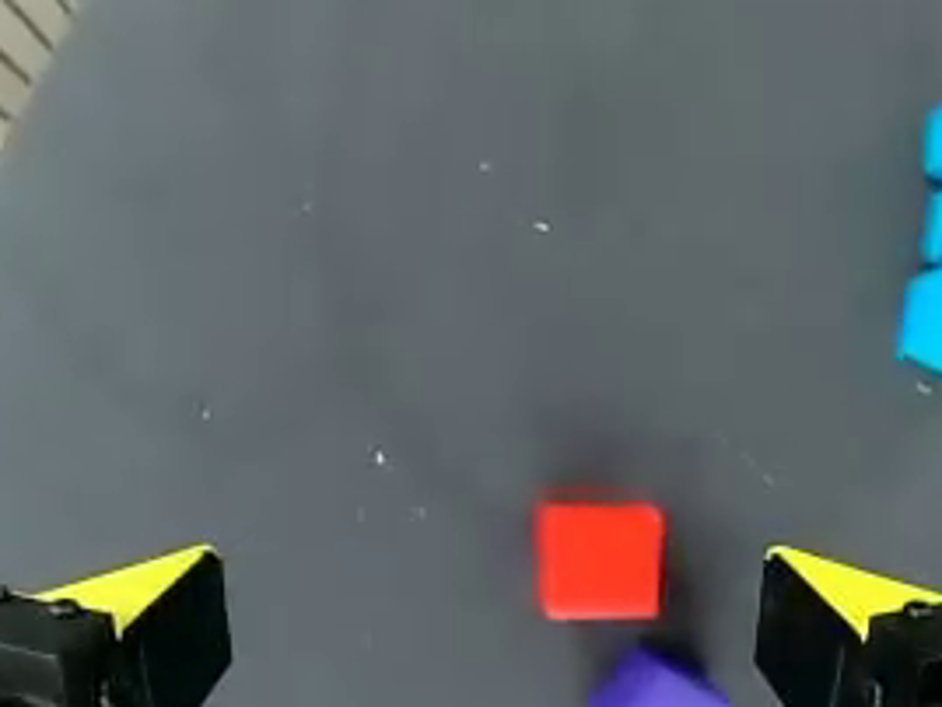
- How wide does the hand have to open to take the red cube at pixel (x=593, y=551)?
- About 3.3 centimetres, judging by the image.
